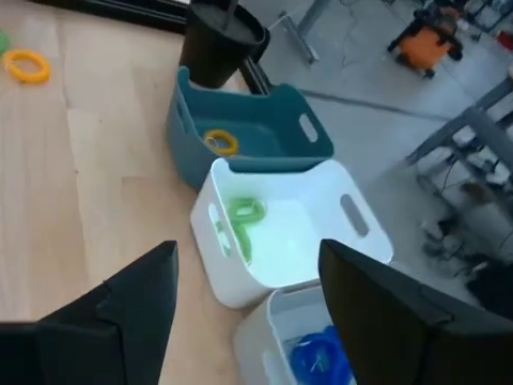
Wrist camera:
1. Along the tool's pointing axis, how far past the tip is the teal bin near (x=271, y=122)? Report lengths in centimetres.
43.0 centimetres
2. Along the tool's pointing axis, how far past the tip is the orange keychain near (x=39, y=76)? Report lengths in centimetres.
33.2 centimetres
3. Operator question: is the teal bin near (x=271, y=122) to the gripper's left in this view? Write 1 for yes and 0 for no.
0
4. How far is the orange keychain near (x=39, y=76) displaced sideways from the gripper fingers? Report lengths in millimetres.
left 217 millimetres
